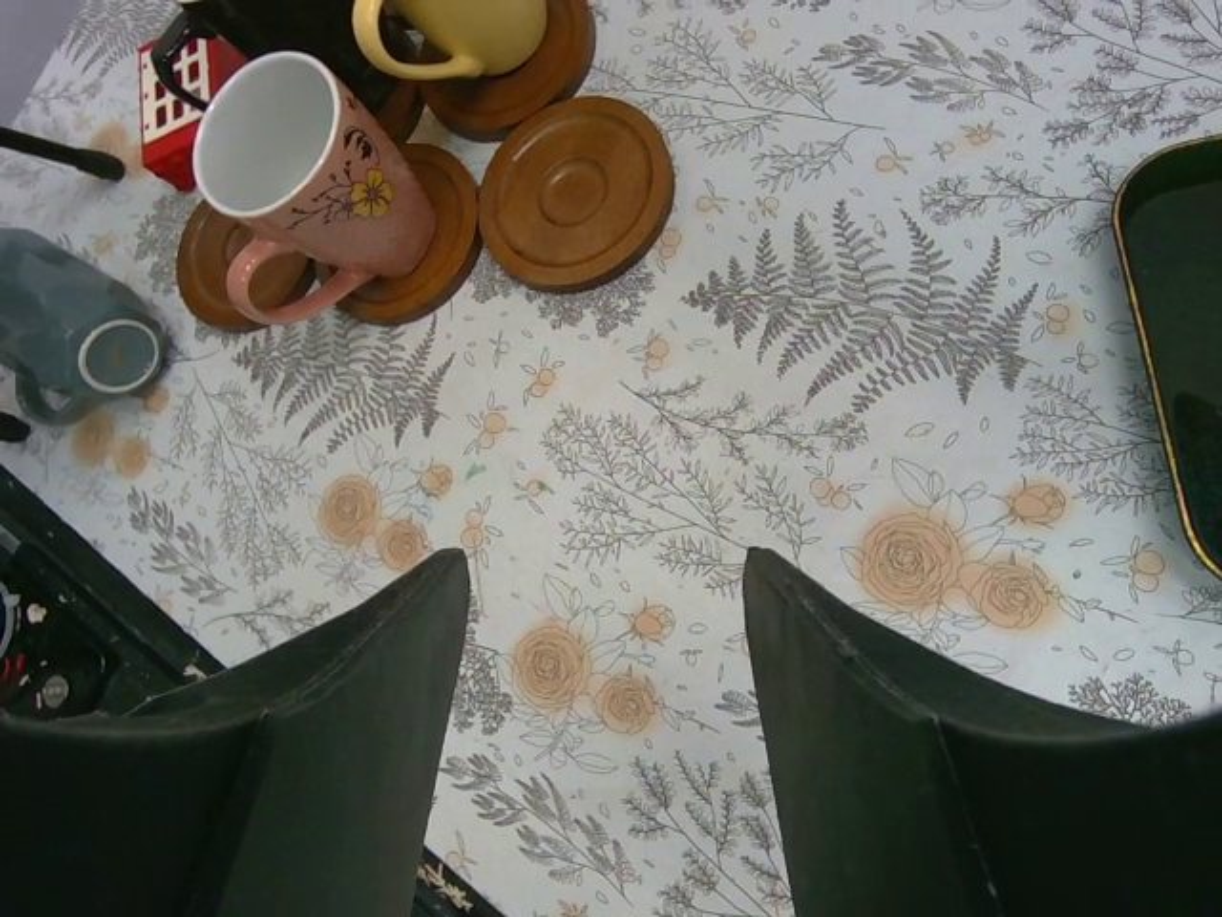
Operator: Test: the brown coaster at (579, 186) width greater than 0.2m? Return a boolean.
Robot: False
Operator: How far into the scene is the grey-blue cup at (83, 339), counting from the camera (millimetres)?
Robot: Somewhere near 422mm.
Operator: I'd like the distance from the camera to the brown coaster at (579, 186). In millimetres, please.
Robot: The brown coaster at (579, 186) sits about 400mm away.
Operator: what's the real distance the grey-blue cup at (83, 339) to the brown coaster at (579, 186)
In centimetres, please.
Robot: 29.5cm or so.
